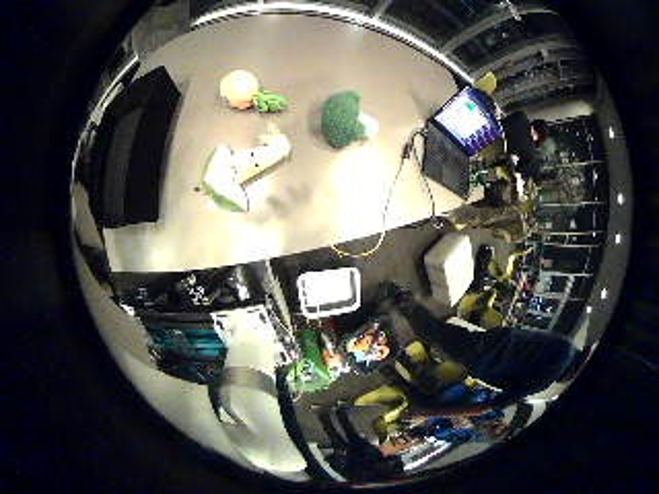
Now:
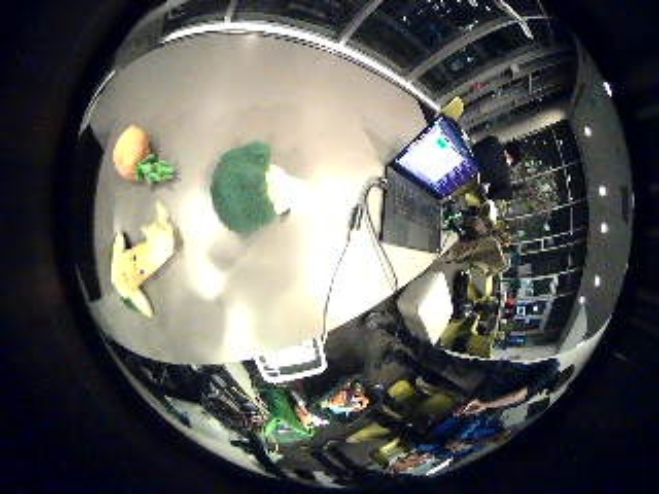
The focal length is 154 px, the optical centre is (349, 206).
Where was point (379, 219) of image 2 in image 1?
[422, 157]
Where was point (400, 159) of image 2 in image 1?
[437, 116]
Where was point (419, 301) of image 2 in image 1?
[444, 259]
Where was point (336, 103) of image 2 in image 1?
[388, 72]
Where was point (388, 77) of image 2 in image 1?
[422, 48]
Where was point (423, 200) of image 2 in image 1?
[455, 152]
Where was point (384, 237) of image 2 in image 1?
[425, 170]
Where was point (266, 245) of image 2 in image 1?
[350, 159]
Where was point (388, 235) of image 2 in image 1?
[428, 169]
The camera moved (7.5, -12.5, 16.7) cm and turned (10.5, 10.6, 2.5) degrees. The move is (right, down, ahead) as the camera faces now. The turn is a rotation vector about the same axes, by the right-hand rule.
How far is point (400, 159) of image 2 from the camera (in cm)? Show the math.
Match in image 1: (437, 116)
Lens distortion: too large to triangulate
Estimated depth ~ 47.1 cm
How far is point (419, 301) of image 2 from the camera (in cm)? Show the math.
Match in image 1: (444, 259)
Lens distortion: too large to triangulate
Estimated depth ~ 104.4 cm
